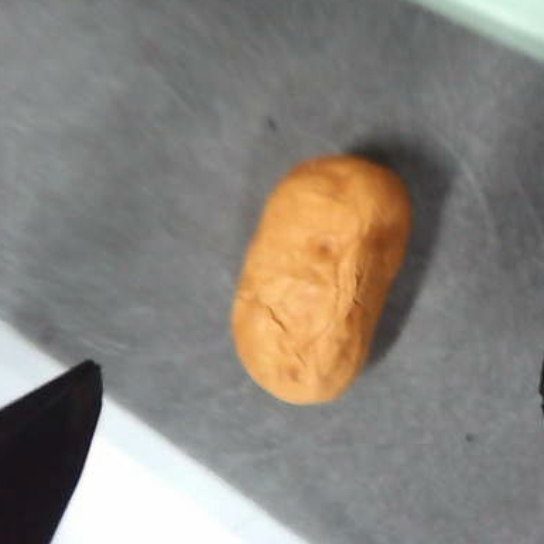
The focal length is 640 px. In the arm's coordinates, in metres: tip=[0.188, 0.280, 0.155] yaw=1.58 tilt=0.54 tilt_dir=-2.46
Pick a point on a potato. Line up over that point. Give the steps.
Potato: at (327, 250)
Going straight down, the gripper lands at: (438, 317)
Gap right in the picture ≈ -0.028 m
Gap up in the picture ≈ 0.025 m
Picture right, in the arm's axes = (cos(yaw), sin(yaw)) = (cos(1.58), sin(1.58)) = (-0.009, 1.000)
Picture up, in the arm's axes = (-sin(yaw), cos(yaw)) = (-1.000, -0.009)
Move = gap right * picture right + gap up * picture up = -0.028 * (-0.009, 1.000) + 0.025 * (-1.000, -0.009) = (-0.025, -0.028) m
New position = tip + move = (0.188, 0.280) + (-0.025, -0.028) = (0.163, 0.252) m
Distance to move = sqrt((-0.025)^2 + (-0.028)^2) = 0.038 m
Lined up to begin with (within 0.02 m)? 0.038 >= 0.02, so no
